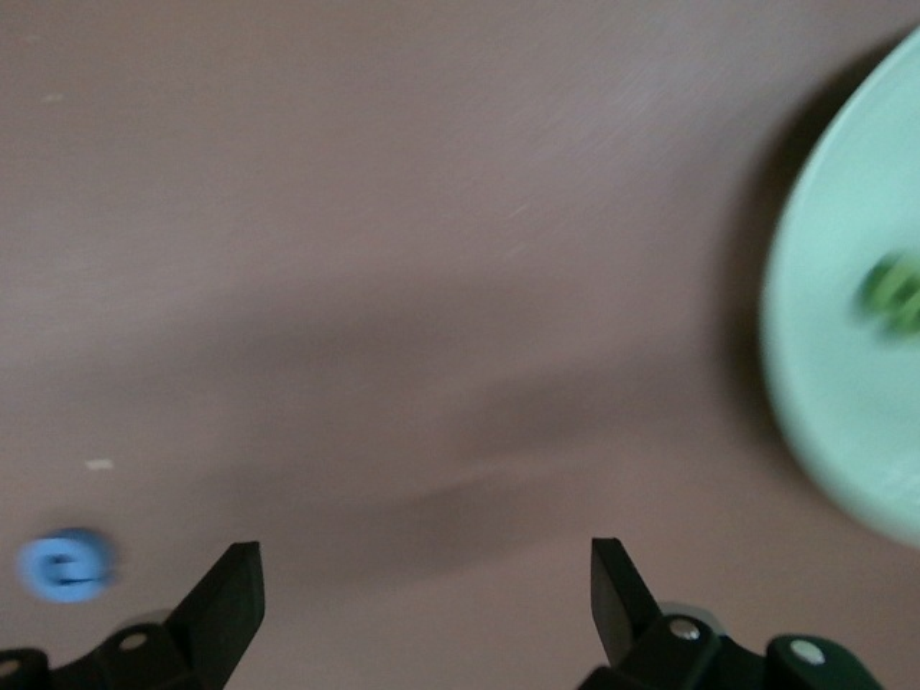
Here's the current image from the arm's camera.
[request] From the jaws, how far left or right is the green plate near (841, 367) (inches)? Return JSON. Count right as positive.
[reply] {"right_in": 6}
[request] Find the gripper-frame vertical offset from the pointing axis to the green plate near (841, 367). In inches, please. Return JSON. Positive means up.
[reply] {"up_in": 2}
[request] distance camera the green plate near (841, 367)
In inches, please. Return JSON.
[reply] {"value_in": 8}
